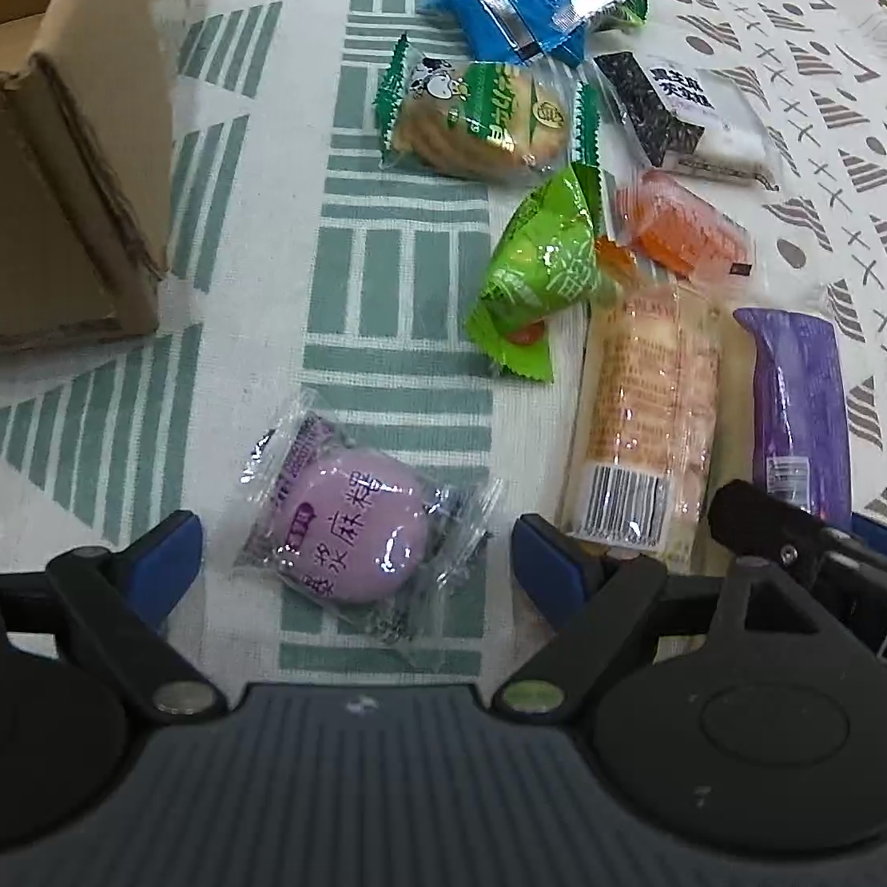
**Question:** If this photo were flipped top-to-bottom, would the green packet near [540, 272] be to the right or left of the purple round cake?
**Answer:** Right

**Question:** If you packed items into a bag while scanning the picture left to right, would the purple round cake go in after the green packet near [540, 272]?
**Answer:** No

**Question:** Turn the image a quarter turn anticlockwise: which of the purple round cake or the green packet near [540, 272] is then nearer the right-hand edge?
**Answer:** The purple round cake

